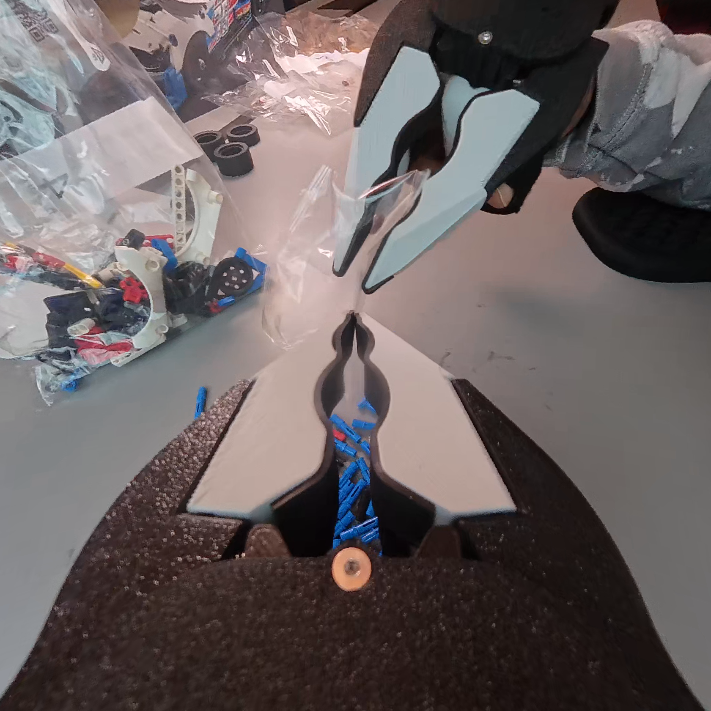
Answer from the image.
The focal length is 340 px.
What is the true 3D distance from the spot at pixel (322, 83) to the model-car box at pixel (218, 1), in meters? About 0.181 m
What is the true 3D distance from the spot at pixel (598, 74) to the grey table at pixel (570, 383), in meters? About 0.193 m
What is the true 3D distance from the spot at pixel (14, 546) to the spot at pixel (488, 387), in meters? About 0.293 m
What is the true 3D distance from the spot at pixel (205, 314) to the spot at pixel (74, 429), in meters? About 0.117 m
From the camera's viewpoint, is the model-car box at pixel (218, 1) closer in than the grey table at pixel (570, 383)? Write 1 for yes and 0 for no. 0
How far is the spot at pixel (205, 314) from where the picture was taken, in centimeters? About 28.1 cm
